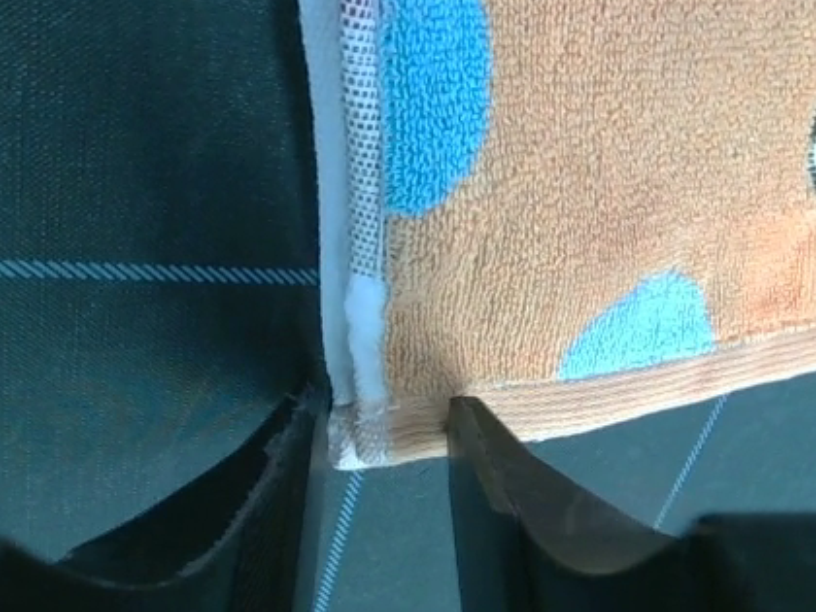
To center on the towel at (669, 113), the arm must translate right.
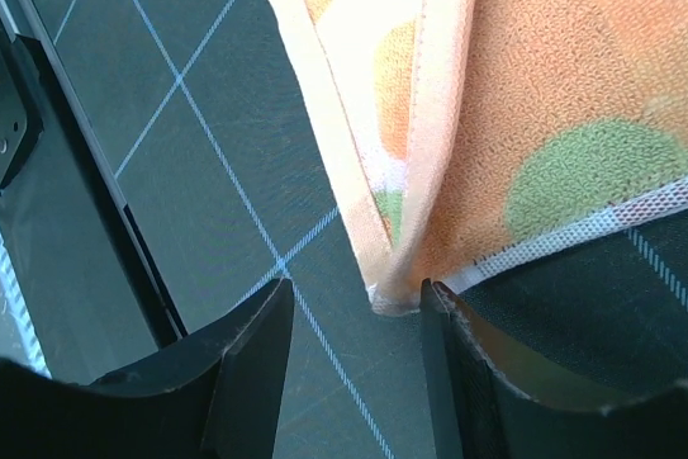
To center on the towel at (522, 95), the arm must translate right.
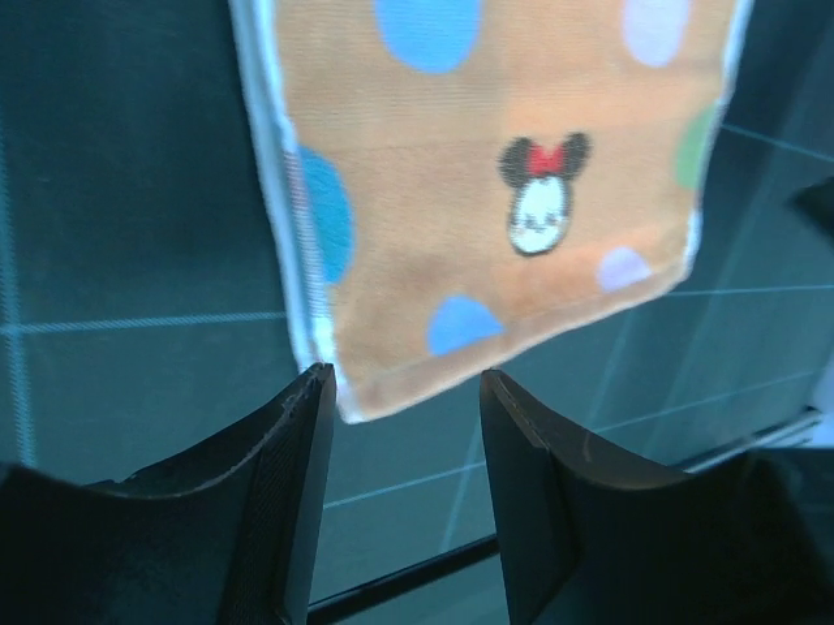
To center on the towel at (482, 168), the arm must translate right.
